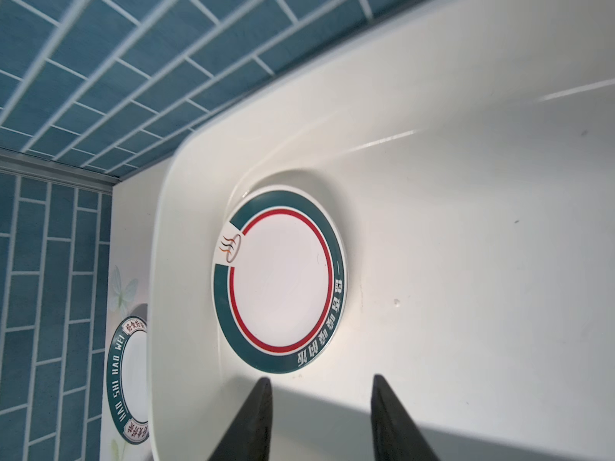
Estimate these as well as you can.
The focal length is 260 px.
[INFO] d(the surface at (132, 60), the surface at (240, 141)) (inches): 7
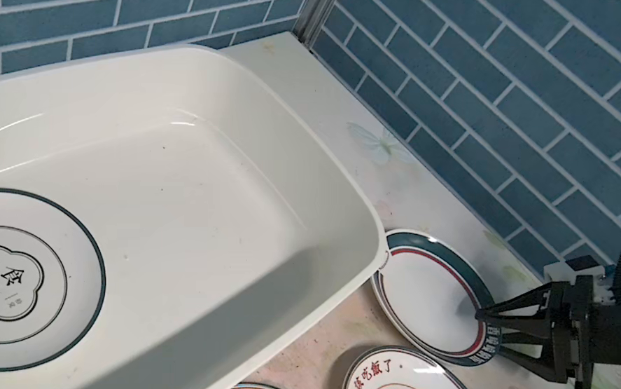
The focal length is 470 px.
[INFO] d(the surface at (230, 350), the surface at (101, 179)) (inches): 9
